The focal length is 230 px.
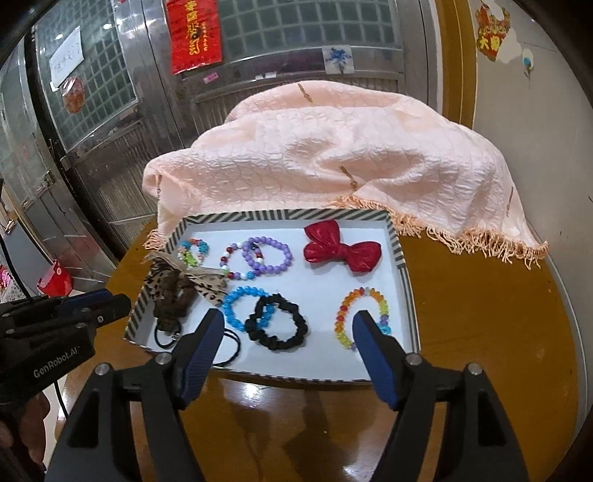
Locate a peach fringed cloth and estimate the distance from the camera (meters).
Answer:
[334,156], 0.348 meters

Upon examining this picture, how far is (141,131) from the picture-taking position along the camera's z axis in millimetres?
615

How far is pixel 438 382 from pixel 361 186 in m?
0.35

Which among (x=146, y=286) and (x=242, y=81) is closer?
(x=146, y=286)

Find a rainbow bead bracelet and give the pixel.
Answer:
(343,314)

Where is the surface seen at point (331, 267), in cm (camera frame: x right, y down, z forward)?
(5.7, 1.8, 28.9)

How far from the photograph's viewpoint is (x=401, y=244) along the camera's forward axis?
30.1 cm

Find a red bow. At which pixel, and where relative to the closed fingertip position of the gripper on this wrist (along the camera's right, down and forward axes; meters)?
(343, 250), offset (0.070, -0.040, 0.150)

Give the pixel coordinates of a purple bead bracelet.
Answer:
[284,256]

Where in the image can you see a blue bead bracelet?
(232,300)

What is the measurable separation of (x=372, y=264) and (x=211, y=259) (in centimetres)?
22.8

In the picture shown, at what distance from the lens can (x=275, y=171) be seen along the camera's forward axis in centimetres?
35.6

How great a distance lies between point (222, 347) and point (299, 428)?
4.81 inches

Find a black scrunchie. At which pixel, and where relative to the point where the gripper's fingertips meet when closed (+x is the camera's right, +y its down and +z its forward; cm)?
(278,323), offset (-1.0, 4.2, 11.8)

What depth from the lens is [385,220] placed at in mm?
306

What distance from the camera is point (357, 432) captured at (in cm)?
15.4

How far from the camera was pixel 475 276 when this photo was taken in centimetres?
23.7

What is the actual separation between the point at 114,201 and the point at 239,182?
959 millimetres

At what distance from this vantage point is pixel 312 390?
19.2 cm

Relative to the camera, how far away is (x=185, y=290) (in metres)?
0.27

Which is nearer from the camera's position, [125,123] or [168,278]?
[168,278]

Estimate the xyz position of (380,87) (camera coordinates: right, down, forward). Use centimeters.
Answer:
(25.6, -45.6, 46.2)

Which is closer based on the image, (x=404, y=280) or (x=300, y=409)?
(x=300, y=409)
